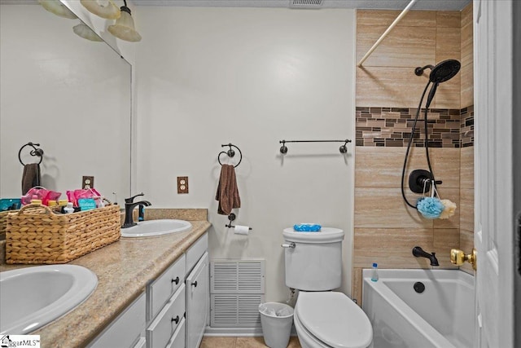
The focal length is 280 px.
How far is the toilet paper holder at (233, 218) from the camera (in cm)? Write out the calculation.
Opposite edges: (225, 225), (252, 228)
Physical size ≈ 20.6 cm
Size in the image = √((252 - 225)² + (228 - 225)²) = 27 px
Depth = focal length · physical size / size in the image = 280 · 20.6 / 27 = 213.6 cm
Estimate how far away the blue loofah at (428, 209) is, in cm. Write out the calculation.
Opposite edges: (416, 207), (444, 207)
Physical size ≈ 19.5 cm
Size in the image = 444 - 416 = 28 px
Depth = focal length · physical size / size in the image = 280 · 19.5 / 28 = 195.0 cm
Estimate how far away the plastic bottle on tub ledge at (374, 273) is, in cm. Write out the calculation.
Opposite edges: (375, 262), (374, 281)
Physical size ≈ 14.4 cm
Size in the image = √((375 - 374)² + (281 - 262)²) = 19 px
Depth = focal length · physical size / size in the image = 280 · 14.4 / 19 = 212.2 cm
